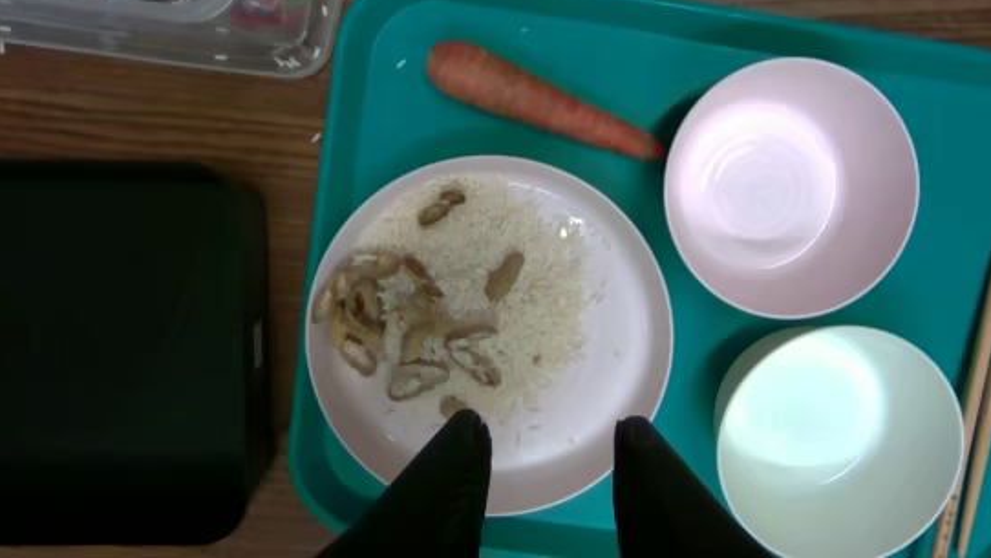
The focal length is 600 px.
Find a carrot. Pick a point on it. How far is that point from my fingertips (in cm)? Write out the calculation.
Where the fingertips would meet: pixel (548, 440), depth ≈ 9.5 cm
Carrot: pixel (472, 74), depth ≈ 28.5 cm
Ahead = object depth − fingertip depth = 28.5 − 9.5 = 19.0 cm
Right of the fingertips ≈ -3.8 cm
Down from the fingertips ≈ -10.8 cm
Distance = √(ahead² + right² + down²) = √(19.0² + (-3.8)² + (-10.8)²) = 22.2 cm
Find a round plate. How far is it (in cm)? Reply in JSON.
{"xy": [554, 438], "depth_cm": 32.2}
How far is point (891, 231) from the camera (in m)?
0.281
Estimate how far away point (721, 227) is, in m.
0.315
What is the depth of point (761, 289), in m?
0.297
